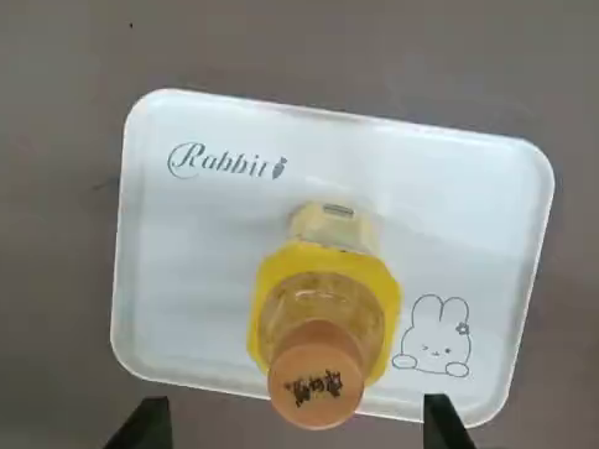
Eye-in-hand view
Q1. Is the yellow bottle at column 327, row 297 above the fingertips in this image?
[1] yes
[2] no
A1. [1] yes

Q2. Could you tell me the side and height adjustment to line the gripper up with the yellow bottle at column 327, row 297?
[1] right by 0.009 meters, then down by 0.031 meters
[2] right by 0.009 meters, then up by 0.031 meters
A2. [2] right by 0.009 meters, then up by 0.031 meters

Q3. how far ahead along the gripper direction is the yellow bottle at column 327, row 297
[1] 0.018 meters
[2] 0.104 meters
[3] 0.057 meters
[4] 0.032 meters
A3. [1] 0.018 meters

